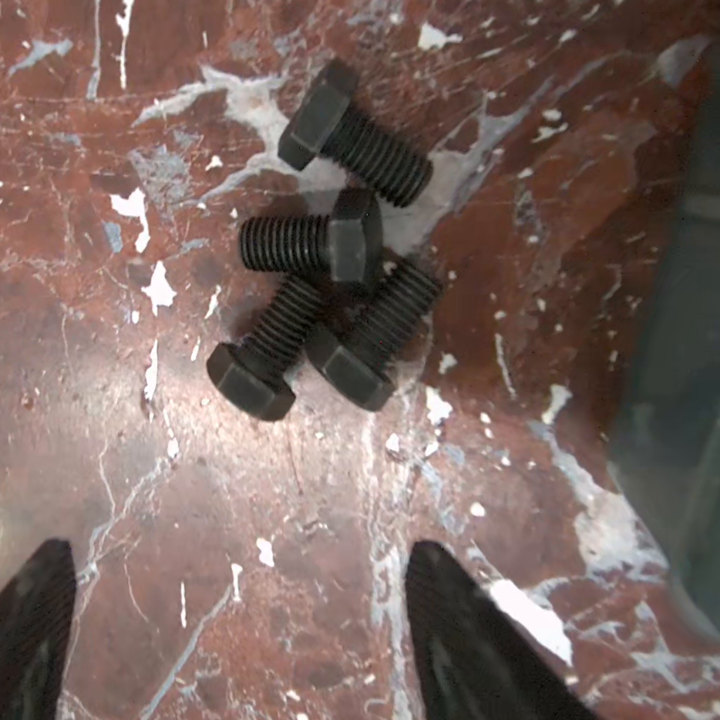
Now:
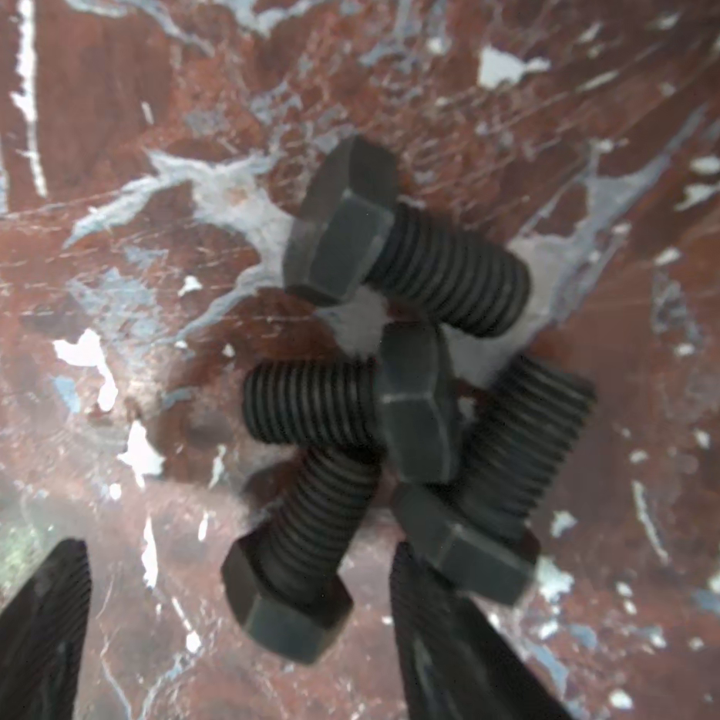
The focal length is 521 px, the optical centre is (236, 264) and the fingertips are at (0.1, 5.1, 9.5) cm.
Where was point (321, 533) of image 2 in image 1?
[282, 332]
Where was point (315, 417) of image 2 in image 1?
[287, 253]
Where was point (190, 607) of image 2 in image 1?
[175, 418]
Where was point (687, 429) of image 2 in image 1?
[531, 297]
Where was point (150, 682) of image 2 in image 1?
[134, 482]
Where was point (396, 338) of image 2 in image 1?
[344, 198]
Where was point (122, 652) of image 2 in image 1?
[115, 455]
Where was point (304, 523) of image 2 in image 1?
[271, 324]
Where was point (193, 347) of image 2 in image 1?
[209, 208]
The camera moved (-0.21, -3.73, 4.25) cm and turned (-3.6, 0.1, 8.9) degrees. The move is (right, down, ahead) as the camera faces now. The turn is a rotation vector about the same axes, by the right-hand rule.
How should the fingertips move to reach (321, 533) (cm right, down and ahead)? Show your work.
Same point in image 1: (282, 332)
Lens distortion: small
Corrected for the turn = (282, 332) rotated by (3.6, -0.1, -8.9) degrees = (288, 291)
Disparity in y = 291 - 533 = -242 px
Pixels from centre = 291 - 264 = 27 px
Depth = (focal length * move down - pixels from centre * move ahead) / disparity = (521 * (-3.73) - 27 * 4.25) / (-242) = (-1943.33 - 114.75) / (-242) = -2058.08 / (-242) = 8.5 cm
Right of the camera ~ 1.4 cm
Down from the camera ~ 4.1 cm
From the fingertips = (right, down, depth) - fingertips = (1.4, 4.1, 8.5) - (0.1, 5.1, 9.5) = (1.3, -1.0, -1.0) cm
Is that point where the fingertips would close? maybe
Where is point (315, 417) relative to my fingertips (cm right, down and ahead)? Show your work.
Same point in image 1: (287, 253)
Lens distortion: small
Corrected for the turn = (287, 253) rotated by (3.6, -0.1, -8.9) degrees = (281, 213)
Disparity in y = 213 - 417 = -204 px
Pixels from centre = 213 - 264 = -51 px
Depth = (focal length * move down - pixels from centre * move ahead) / disparity = (521 * (-3.73) - (-51) * 4.25) / (-204) = (-1943.33 - (-216.75)) / (-204) = -1726.58 / (-204) = 8.5 cm
Right of the camera ~ 1.3 cm
Down from the camera ~ 2.3 cm
From the fingertips = (right, down, depth) - fingertips = (1.3, 2.3, 8.5) - (0.1, 5.1, 9.5) = (1.2, -2.8, -1.0) cm
Is that point where the fingertips would close? no
